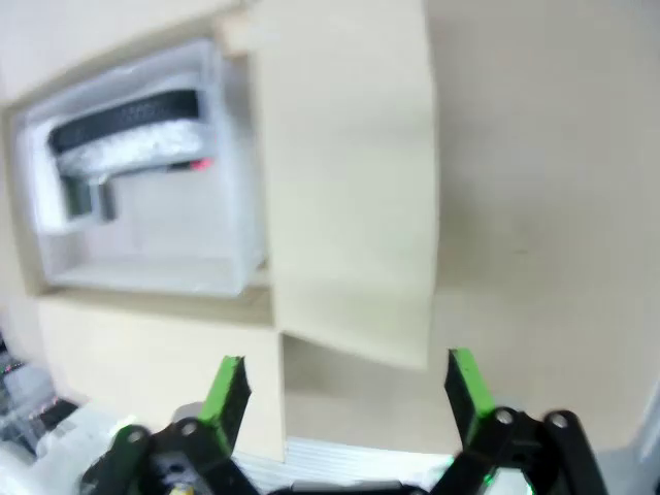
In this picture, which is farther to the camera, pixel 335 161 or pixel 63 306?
pixel 63 306

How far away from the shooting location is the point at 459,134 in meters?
0.300

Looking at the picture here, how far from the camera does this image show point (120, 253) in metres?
0.443

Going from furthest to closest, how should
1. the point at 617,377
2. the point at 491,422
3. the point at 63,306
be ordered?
the point at 63,306 > the point at 617,377 > the point at 491,422

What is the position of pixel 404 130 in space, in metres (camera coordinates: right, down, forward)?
(0.039, -0.066, 0.184)

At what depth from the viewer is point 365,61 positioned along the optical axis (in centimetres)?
18.3

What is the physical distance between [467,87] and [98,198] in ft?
1.423

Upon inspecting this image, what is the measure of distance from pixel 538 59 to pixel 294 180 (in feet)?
0.807

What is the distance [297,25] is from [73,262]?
1.510 feet

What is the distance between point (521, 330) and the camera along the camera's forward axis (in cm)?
33.2

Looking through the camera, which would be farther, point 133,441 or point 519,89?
point 519,89

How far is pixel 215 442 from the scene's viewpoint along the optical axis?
9.1 cm

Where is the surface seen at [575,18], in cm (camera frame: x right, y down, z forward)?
(22.6, -22.1, 23.7)

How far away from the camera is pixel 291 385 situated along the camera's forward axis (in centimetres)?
42.6

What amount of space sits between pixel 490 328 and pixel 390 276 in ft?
0.617

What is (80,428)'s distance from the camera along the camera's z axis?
23.11 inches

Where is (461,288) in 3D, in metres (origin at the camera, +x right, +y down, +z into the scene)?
(0.124, 0.029, 0.338)

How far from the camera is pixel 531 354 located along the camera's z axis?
33.4 centimetres

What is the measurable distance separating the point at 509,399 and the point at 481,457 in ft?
1.096

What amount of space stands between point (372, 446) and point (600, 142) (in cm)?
41.9

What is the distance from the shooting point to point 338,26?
184mm

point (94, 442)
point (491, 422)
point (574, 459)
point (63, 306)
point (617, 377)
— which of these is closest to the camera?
point (574, 459)

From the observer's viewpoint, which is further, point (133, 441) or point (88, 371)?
point (88, 371)
